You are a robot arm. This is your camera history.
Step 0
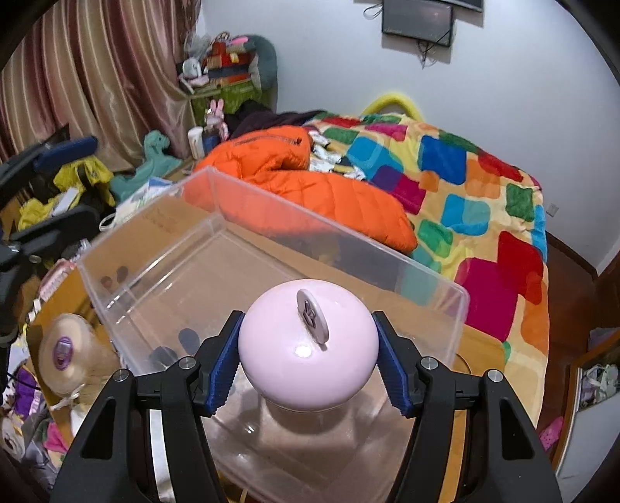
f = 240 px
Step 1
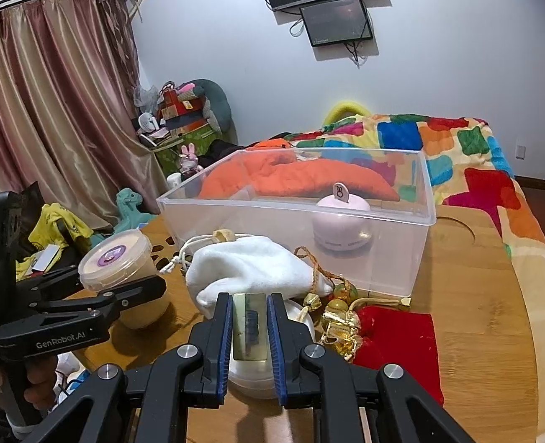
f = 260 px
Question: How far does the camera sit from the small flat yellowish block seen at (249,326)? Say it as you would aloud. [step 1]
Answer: Eleven centimetres

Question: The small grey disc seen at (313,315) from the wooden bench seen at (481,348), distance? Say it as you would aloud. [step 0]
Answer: Twenty-one centimetres

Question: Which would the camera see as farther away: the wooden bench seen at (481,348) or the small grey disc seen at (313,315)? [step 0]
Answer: The wooden bench

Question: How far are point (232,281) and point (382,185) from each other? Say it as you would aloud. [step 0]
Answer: Forty-eight centimetres

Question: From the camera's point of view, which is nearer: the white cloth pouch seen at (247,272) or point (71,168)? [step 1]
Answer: The white cloth pouch seen at (247,272)

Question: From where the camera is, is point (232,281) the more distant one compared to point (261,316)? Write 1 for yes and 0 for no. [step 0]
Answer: 1

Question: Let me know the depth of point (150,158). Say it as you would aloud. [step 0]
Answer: One hundred forty centimetres

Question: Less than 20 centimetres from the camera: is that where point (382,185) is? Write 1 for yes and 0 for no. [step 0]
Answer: 0

